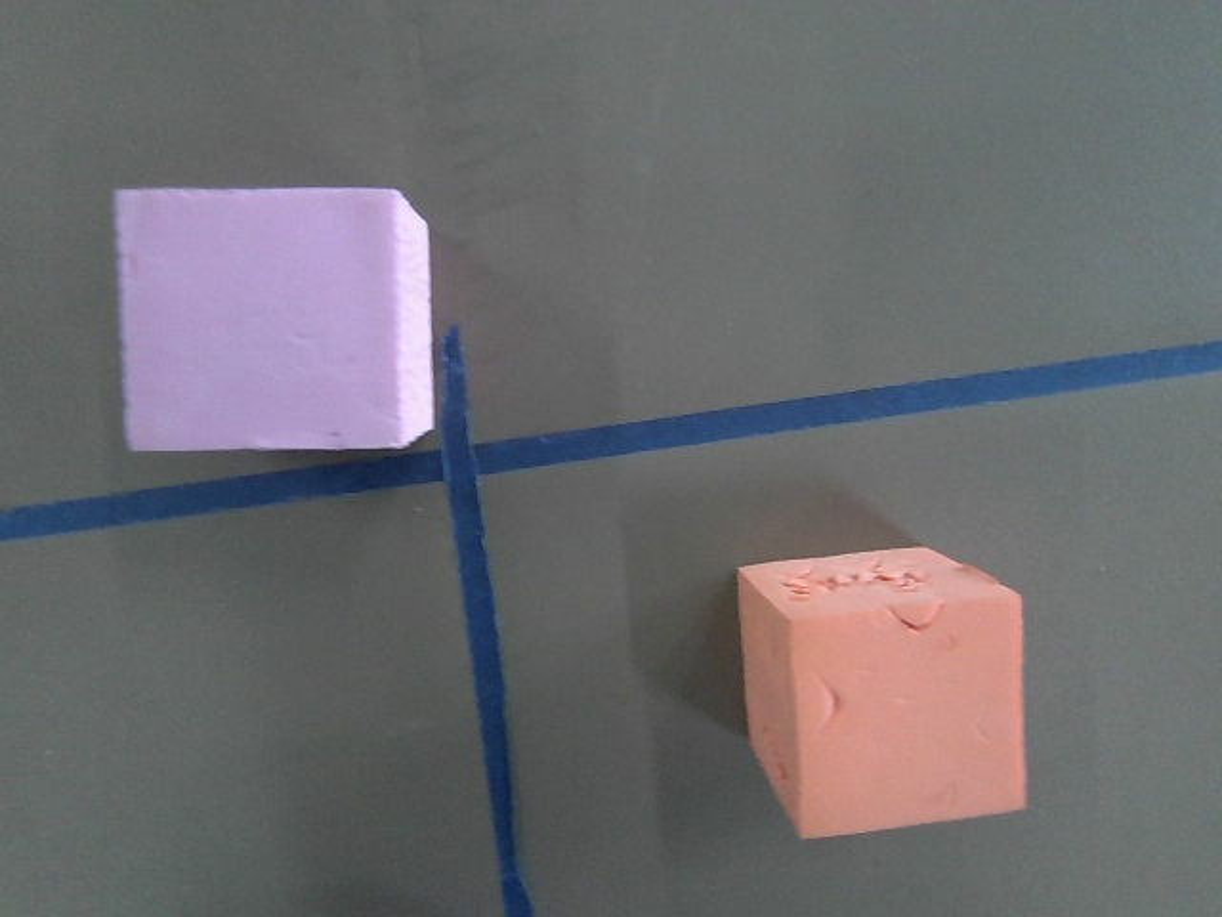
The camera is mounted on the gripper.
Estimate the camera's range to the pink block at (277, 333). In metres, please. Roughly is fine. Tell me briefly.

The distance from the camera to the pink block at (277, 333) is 0.20 metres.

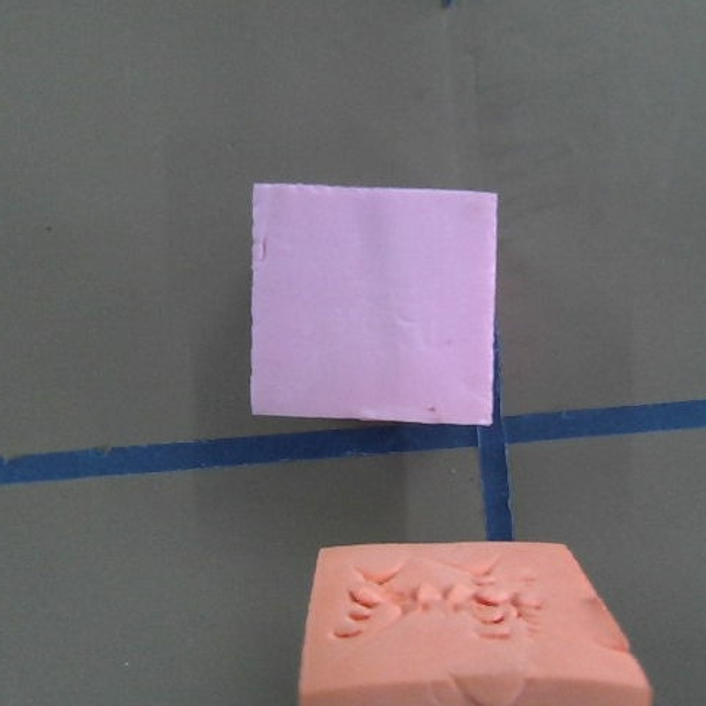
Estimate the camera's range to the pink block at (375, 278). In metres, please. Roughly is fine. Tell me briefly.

The distance from the camera to the pink block at (375, 278) is 0.17 metres.

